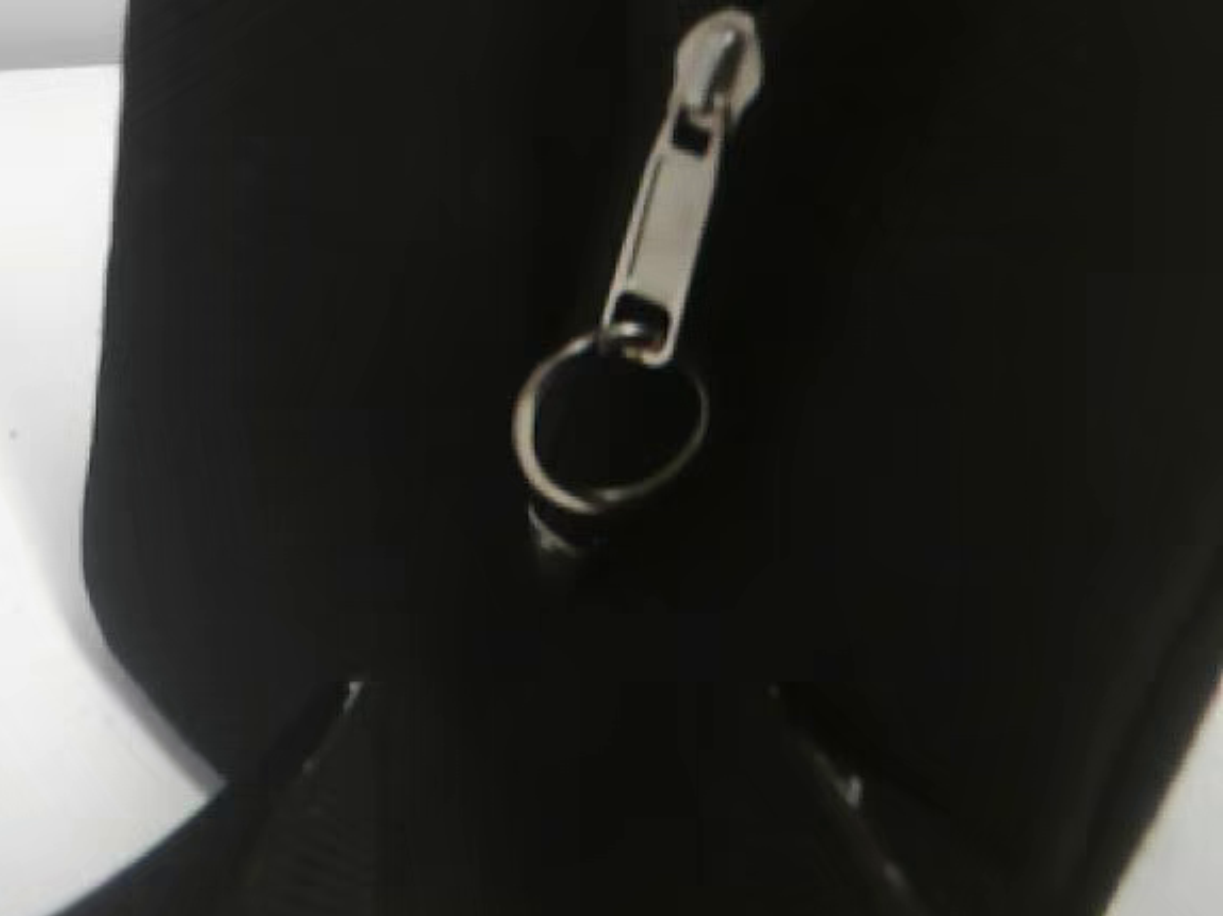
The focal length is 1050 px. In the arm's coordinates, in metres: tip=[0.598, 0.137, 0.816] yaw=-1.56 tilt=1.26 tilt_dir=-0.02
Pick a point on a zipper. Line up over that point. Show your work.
Zipper: pixel (659, 256)
Going straight down, the gripper lands at: (552, 848)
Error right in the picture ≈ 0.004 m
Error up in the picture ≈ 0.034 m
Picture right, in the arm's axes = (cos(yaw), sin(yaw)) = (cos(-1.56), sin(-1.56)) = (0.011, -1.000)
Picture up, in the arm's axes = (-sin(yaw), cos(yaw)) = (1.000, 0.011)
Move = error right × picture right + error up × picture up = 0.004 × (0.011, -1.000) + 0.034 × (1.000, 0.011) = (0.034, -0.004) m
Goal = tip + move = (0.598, 0.137) + (0.034, -0.004) = (0.632, 0.133) m
Distance to move = √(0.034² + (-0.004)²) = 0.034 m
Lined up to begin with (within 0.02 m)? 0.034 ≥ 0.02, so no
